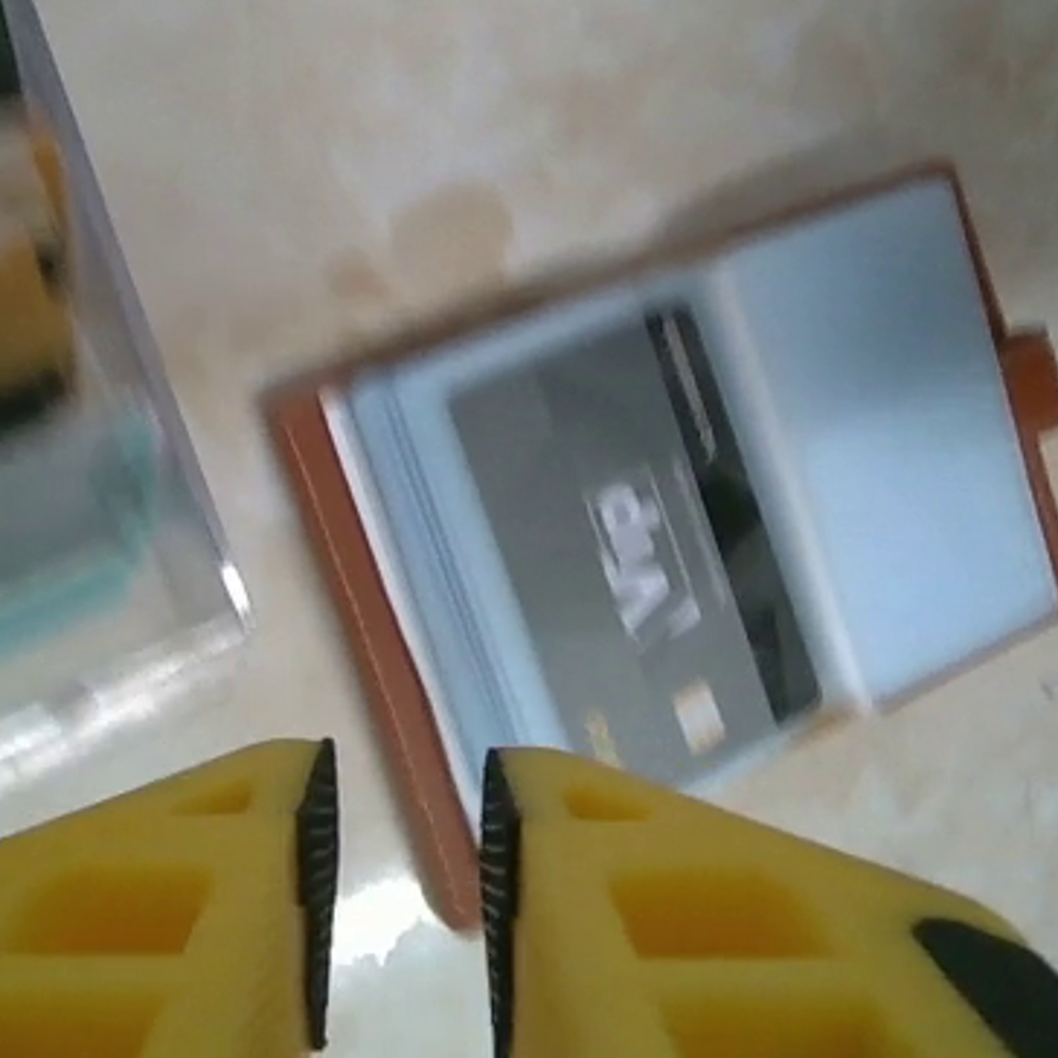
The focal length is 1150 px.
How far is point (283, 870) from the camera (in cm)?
6.8
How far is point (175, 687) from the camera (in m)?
0.193
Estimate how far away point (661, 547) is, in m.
0.213
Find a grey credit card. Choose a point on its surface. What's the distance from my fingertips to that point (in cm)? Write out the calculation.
Where the fingertips would meet: at (411, 799), depth ≈ 9.4 cm
Grey credit card: at (600, 446), depth ≈ 21.0 cm
Ahead = object depth - fingertip depth = 21.0 - 9.4 = 11.6 cm
Right of the fingertips ≈ 3.6 cm
Down from the fingertips ≈ -2.2 cm
Straight-line distance = √(ahead² + right² + down²) = √(11.6² + 3.6² + (-2.2)²) = 12.3 cm
